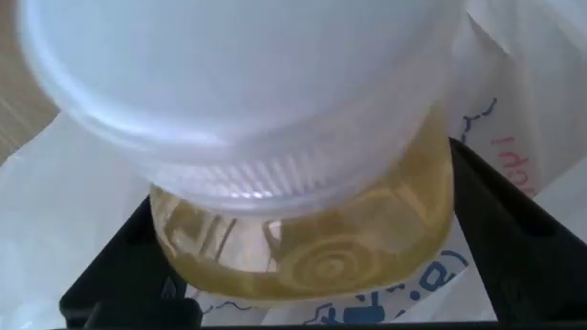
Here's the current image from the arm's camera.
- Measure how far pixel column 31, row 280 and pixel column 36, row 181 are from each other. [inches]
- A straight line from pixel column 31, row 280 to pixel column 36, row 181 would be 1.7 in long.
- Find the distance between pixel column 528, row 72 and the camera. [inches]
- From where the picture was taken, pixel column 528, row 72 is about 5.1 in away.
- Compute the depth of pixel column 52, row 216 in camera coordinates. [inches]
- Looking through the camera, pixel column 52, row 216 is about 5.5 in away.
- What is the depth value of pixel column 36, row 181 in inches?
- Judging by eye, pixel column 36, row 181 is 5.5 in from the camera.
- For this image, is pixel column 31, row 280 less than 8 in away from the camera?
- Yep.
